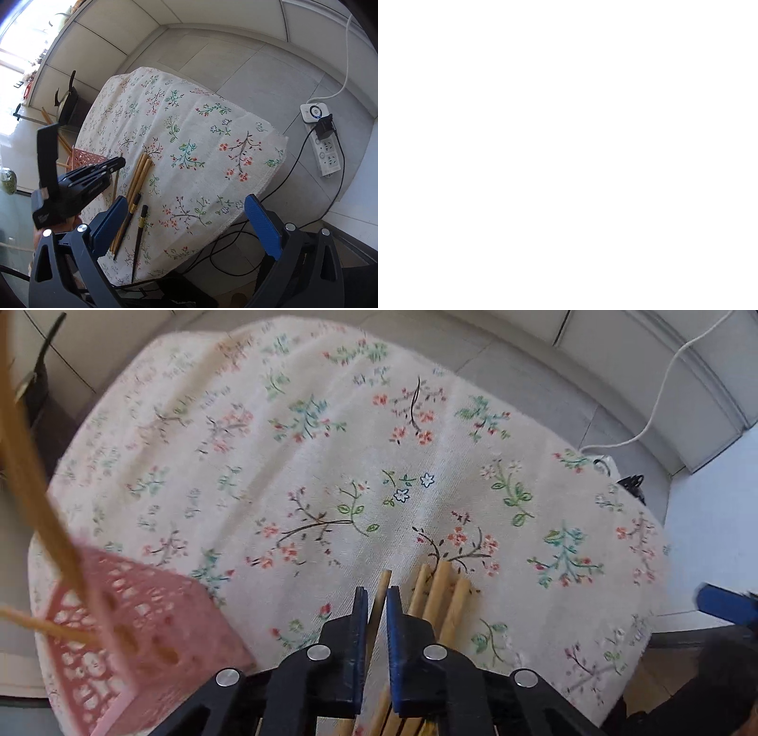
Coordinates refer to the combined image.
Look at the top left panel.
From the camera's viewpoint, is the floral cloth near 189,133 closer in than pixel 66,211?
Nope

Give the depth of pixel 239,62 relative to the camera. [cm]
49.7 cm

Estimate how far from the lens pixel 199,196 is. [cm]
18.1 cm

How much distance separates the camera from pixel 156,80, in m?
0.300 m

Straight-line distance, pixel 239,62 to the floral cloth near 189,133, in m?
0.512 m

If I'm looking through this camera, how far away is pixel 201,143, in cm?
19.7 cm

